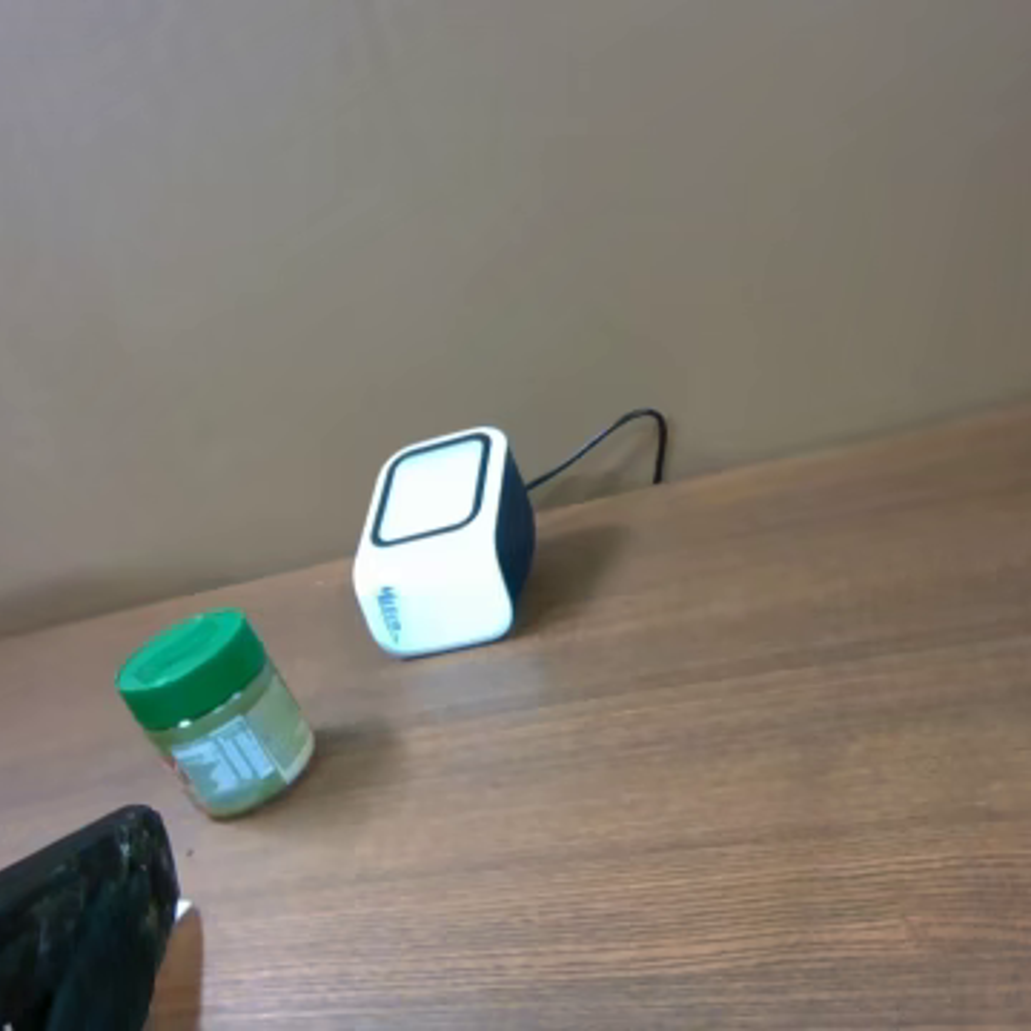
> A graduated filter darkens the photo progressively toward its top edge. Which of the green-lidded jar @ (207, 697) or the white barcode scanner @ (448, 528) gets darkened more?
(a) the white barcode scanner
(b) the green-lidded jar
a
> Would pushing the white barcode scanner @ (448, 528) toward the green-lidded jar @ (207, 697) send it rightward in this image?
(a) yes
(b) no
b
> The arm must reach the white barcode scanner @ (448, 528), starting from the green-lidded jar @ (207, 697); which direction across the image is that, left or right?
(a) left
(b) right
b
